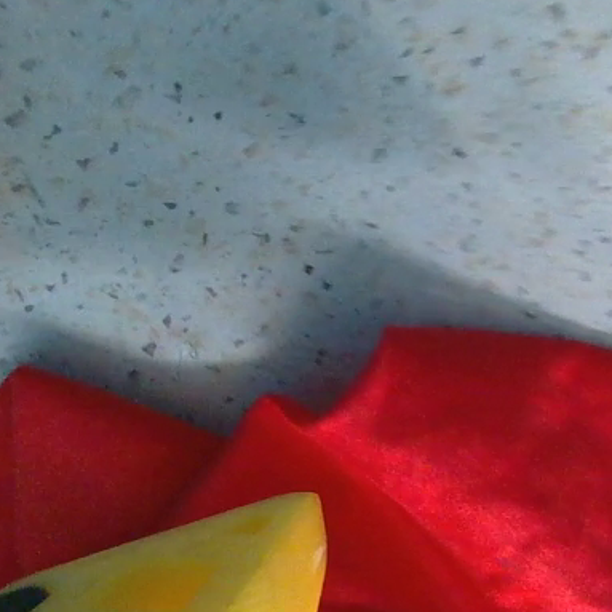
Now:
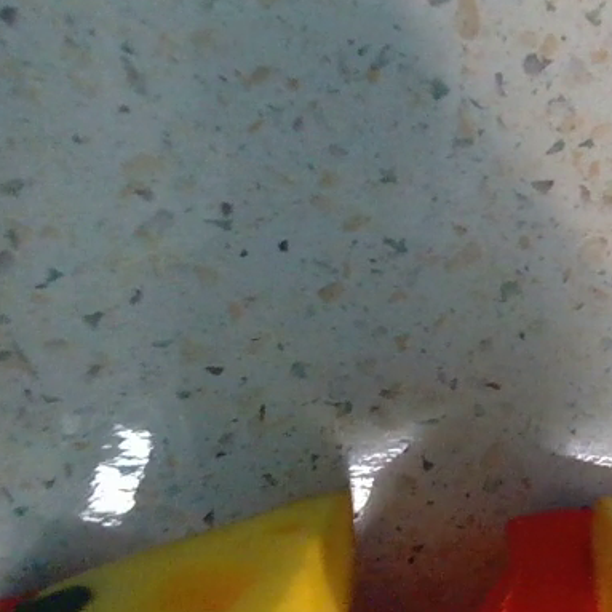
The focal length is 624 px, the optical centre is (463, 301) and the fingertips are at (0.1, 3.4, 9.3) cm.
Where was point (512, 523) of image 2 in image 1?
[387, 331]
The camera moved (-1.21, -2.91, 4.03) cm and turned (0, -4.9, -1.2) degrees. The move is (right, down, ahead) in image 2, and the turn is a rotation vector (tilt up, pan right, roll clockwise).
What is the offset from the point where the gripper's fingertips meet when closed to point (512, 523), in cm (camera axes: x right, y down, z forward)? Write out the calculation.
In image 1: (387, 331)
Lens distortion: small
With the camera's turn undone = (387, 331) rotated by (0, 4.9, 1.2) degrees = (440, 330)
Shift in y = 330 - 523 = -193 px
Pixels from centre = 330 - 301 = 29 px
Depth = (focal length × move down - pixels from centre × move ahead) / shift = (624 × (-2.91) - 29 × 4.03) / (-193) = (-1815.84 - 116.87) / (-193) = -1932.71 / (-193) = 10.0 cm
Right of the camera = (x - centre x) × depth / focal length = (512 - 463) × 10.0 / 624 = 0.8 cm
Down from the camera = (y - centre y) × depth / focal length = (523 - 301) × 10.0 / 624 = 3.6 cm
From the fingertips = (right, down, depth) - fingertips = (0.8, 3.6, 10.0) - (0.1, 3.4, 9.3) = (0.7, 0.2, 0.7) cm
Between the fingers? maybe
